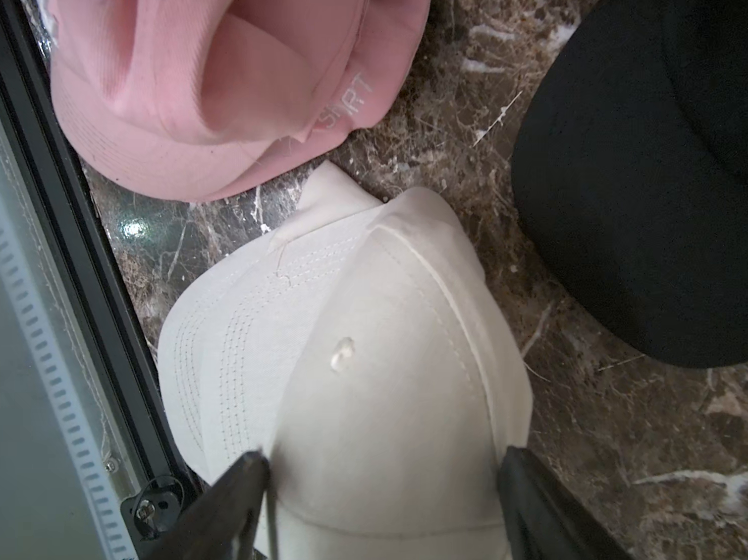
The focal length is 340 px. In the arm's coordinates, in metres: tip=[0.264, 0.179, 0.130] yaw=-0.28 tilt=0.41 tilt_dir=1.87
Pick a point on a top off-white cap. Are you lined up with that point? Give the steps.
Top off-white cap: at (337, 348)
Going straight down, the gripper lands at: (387, 467)
Gap right in the image ≈ -0.014 m
Gap up in the image ≈ 0.031 m
Image right, in the arm's axes = (cos(yaw), sin(yaw)) = (cos(-0.28), sin(-0.28)) = (0.961, -0.276)
Image up, in the arm's axes = (-sin(yaw), cos(yaw)) = (0.276, 0.961)
Move = gap right × image right + gap up × image up = -0.014 × (0.961, -0.276) + 0.031 × (0.276, 0.961) = (-0.005, 0.034) m
New position = tip + move = (0.264, 0.179) + (-0.005, 0.034) = (0.259, 0.213) m
Distance to move = √((-0.005)² + 0.034²) = 0.034 m
Lined up (within 0.02 m)? 0.034 ≥ 0.02, so no
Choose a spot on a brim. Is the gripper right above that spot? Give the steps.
Brim: at (701, 272)
Going straight down, the gripper lands at: (387, 467)
Gap right in the image ≈ 0.124 m
Gap up in the image ≈ 0.045 m
Image right, in the arm's axes = (cos(yaw), sin(yaw)) = (cos(-0.28), sin(-0.28)) = (0.961, -0.276)
Image up, in the arm's axes = (-sin(yaw), cos(yaw)) = (0.276, 0.961)
Move = gap right × image right + gap up × image up = 0.124 × (0.961, -0.276) + 0.045 × (0.276, 0.961) = (0.132, 0.009) m
New position = tip + move = (0.264, 0.179) + (0.132, 0.009) = (0.396, 0.188) m
Distance to move = √(0.132² + 0.009²) = 0.132 m
Lined up (within 0.02 m)? 0.132 ≥ 0.02, so no
